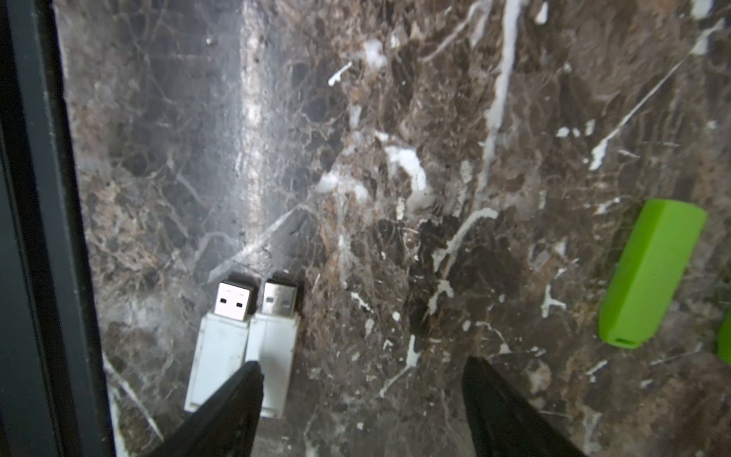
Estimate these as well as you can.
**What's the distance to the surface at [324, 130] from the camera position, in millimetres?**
About 93 millimetres

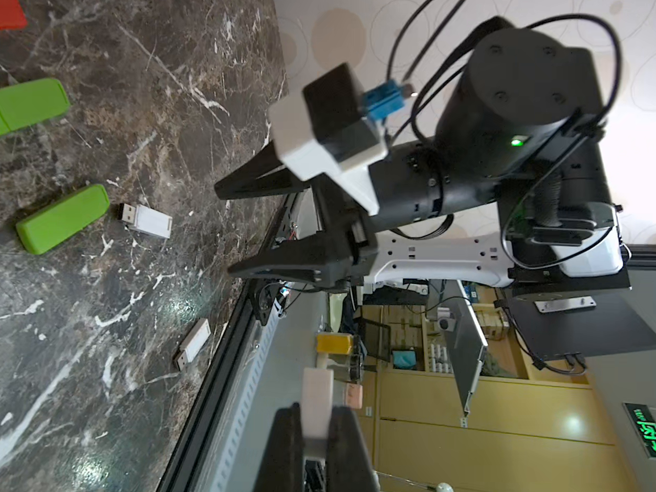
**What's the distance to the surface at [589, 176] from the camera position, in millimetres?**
About 250 millimetres

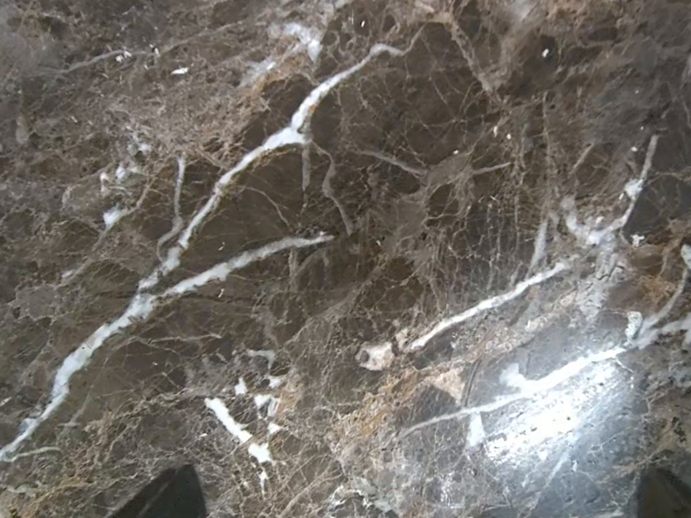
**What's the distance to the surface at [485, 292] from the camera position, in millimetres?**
About 199 millimetres

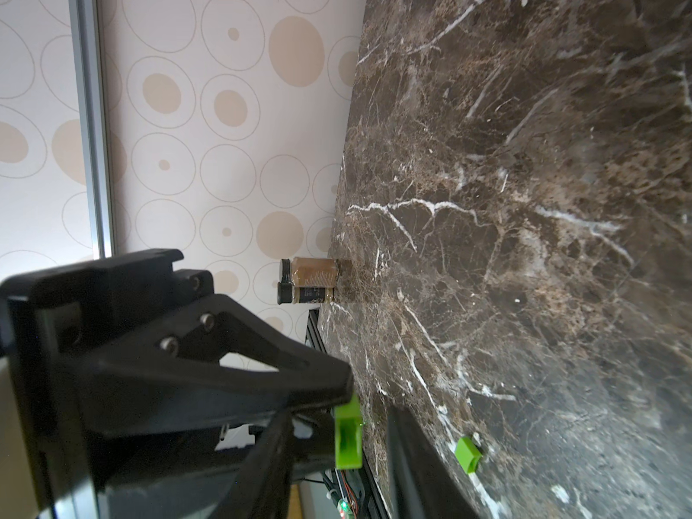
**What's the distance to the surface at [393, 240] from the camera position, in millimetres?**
About 364 millimetres

